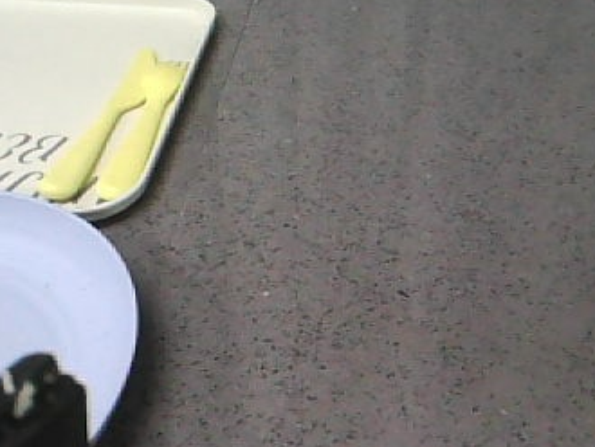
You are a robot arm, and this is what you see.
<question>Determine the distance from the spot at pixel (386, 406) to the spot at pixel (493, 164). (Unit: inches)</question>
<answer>7.5 inches</answer>
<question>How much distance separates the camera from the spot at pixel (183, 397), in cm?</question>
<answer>39.4 centimeters</answer>
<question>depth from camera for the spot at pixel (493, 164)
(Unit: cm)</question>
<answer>51.9 centimeters</answer>
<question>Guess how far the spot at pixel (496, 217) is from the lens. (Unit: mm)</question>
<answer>482 millimeters</answer>
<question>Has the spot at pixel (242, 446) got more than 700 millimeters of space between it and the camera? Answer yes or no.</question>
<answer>no</answer>
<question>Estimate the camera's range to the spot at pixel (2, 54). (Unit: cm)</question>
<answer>62.1 centimeters</answer>
